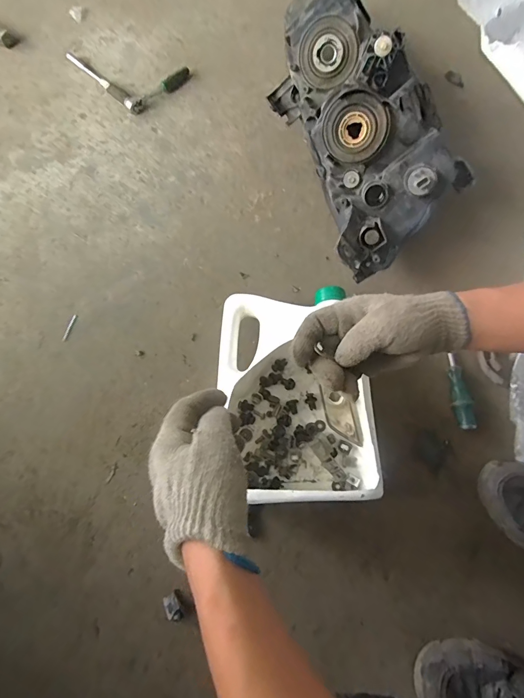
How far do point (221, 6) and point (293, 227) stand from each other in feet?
1.799

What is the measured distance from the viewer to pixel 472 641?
482 millimetres

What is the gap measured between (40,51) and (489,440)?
3.714 feet

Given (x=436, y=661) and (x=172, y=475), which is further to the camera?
(x=436, y=661)

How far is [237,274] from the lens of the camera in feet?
2.134

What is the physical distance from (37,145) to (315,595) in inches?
36.06

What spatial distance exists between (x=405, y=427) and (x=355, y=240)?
0.292 metres

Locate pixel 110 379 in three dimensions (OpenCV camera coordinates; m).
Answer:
(-0.241, 0.049, 0.601)

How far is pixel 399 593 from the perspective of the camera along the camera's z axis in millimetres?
519

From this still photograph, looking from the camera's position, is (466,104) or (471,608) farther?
(466,104)

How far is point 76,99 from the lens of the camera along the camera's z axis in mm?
759

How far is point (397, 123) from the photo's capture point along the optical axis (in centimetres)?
55.1

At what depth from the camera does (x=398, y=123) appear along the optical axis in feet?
1.807

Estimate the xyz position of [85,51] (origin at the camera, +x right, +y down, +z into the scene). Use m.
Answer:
(-0.368, -0.622, 0.785)

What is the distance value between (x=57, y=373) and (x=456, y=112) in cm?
85.9

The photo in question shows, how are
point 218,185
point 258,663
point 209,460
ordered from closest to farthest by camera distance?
point 258,663 < point 209,460 < point 218,185

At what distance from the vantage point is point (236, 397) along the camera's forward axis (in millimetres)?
581

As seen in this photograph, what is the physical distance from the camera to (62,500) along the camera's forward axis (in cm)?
55.8

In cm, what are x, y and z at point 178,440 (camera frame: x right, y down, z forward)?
(-6.3, 7.0, 28.5)

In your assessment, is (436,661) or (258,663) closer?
(258,663)

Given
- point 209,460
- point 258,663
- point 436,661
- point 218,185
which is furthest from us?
point 218,185

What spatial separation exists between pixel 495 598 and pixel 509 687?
0.101m

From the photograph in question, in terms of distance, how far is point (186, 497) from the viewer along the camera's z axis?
0.252m
